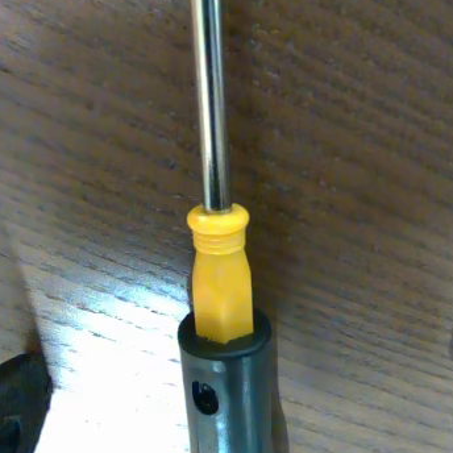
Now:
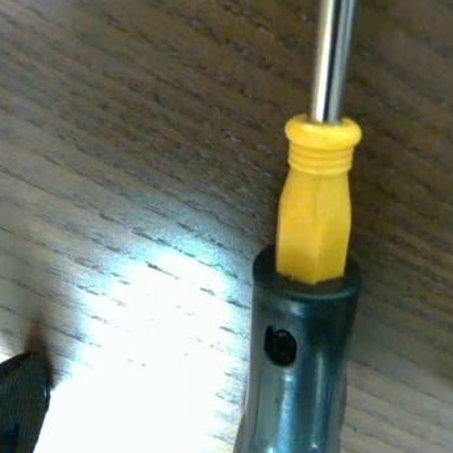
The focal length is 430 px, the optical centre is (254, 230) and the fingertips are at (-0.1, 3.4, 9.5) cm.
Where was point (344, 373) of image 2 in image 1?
[272, 407]
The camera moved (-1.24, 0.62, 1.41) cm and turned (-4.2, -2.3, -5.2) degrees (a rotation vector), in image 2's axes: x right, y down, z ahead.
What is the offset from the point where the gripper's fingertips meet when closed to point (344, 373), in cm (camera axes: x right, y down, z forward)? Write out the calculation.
Match in image 1: (272, 407)
Lens distortion: small
With the camera's turn undone = (272, 407) rotated by (4.2, 2.3, 5.2) degrees = (274, 373)
Disparity in x = 274 - 344 = -70 px
Pixels from centre = 274 - 254 = 20 px
Depth = (focal length × move right - pixels from centre × move ahead) / disparity = (430 × (-1.24) - 20 × 1.41) / (-70) = (-533.2 - 28.2) / (-70) = -561.4 / (-70) = 8.0 cm
Right of the camera = (x - centre x) × depth / focal length = (344 - 254) × 8.0 / 430 = 1.7 cm
Down from the camera = (y - centre y) × depth / focal length = (373 - 230) × 8.0 / 430 = 2.7 cm
From the fingertips = (right, down, depth) - fingertips = (1.7, 2.7, 8.0) - (-0.1, 3.4, 9.5) = (1.8, -0.7, -1.5) cm
Between the fingers? maybe
